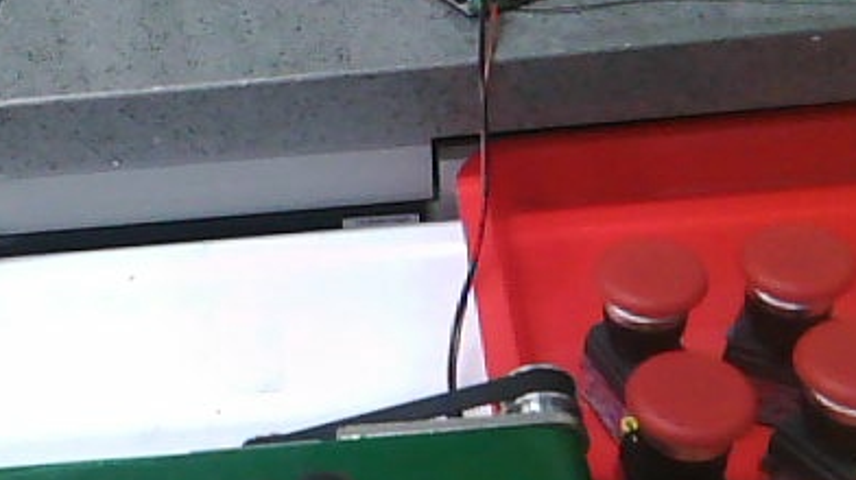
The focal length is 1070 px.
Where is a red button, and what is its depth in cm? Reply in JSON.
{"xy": [691, 404], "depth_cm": 32.8}
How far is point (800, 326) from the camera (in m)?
0.373
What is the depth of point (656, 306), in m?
0.365
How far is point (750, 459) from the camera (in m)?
0.402
